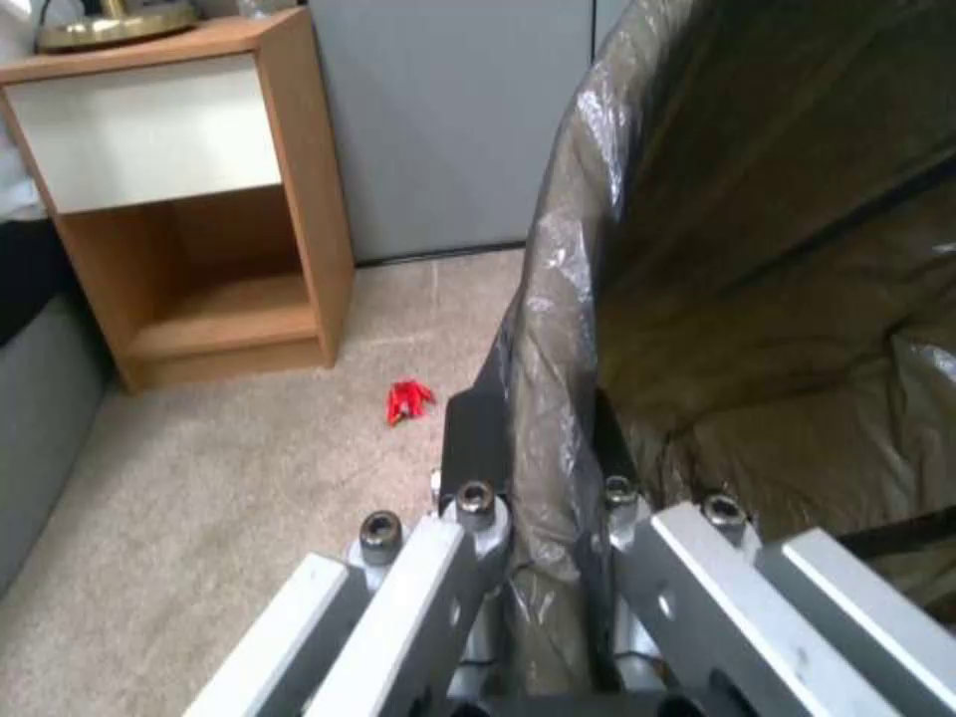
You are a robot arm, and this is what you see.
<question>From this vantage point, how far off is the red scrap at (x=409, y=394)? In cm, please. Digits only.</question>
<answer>85.7</answer>
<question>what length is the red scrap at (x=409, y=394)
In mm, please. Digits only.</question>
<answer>81</answer>
